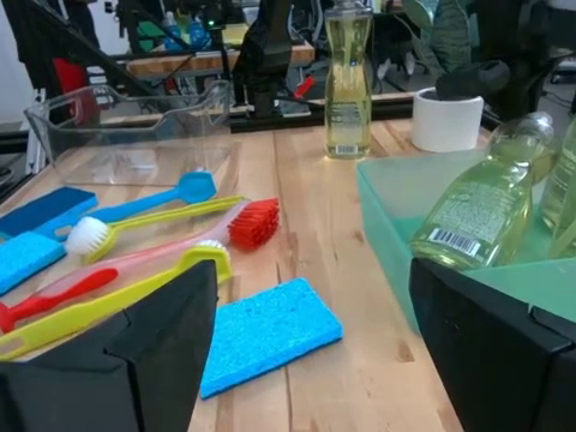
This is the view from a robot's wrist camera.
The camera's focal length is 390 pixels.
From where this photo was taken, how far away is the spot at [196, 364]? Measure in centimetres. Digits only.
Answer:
8.7
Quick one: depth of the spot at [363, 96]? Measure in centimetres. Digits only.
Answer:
46.8
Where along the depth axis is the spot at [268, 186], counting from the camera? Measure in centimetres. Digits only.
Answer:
51.4
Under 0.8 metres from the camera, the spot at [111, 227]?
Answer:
Yes.
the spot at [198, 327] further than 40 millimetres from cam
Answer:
Yes.
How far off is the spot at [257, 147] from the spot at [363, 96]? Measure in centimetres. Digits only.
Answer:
23.0
